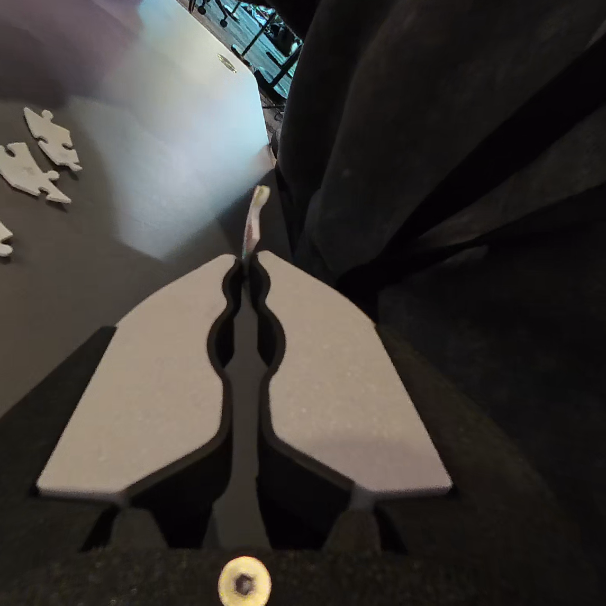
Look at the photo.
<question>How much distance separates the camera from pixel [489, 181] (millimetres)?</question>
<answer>203 millimetres</answer>
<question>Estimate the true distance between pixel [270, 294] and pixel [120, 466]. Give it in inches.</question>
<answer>2.1 inches</answer>
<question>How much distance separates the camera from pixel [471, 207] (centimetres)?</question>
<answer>21.5 centimetres</answer>
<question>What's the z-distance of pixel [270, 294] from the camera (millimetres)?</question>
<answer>106 millimetres</answer>
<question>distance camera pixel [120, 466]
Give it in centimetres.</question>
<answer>6.4 centimetres</answer>
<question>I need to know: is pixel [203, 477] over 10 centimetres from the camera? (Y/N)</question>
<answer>N</answer>
